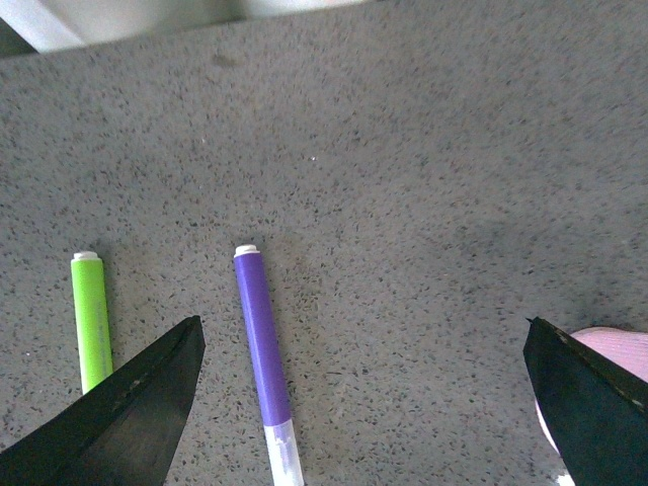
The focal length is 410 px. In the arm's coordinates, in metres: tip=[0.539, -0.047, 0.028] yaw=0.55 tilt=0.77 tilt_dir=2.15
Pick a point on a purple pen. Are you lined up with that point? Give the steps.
Purple pen: at (248, 262)
Spot straight below the gripper: (342, 342)
Gap right in the picture ≈ -0.053 m
Gap up in the picture ≈ 0.042 m
Picture right, in the arm's axes = (cos(yaw), sin(yaw)) = (cos(0.55), sin(0.55)) = (0.853, 0.523)
Picture up, in the arm's axes = (-sin(yaw), cos(yaw)) = (-0.523, 0.853)
Move = gap right × picture right + gap up × picture up = -0.053 × (0.853, 0.523) + 0.042 × (-0.523, 0.853) = (-0.067, 0.008) m
New position = tip + move = (0.539, -0.047) + (-0.067, 0.008) = (0.472, -0.039) m
Length of the move = √((-0.067)² + 0.008²) = 0.067 m
Lined up (within 0.02 m)? 0.067 ≥ 0.02, so no
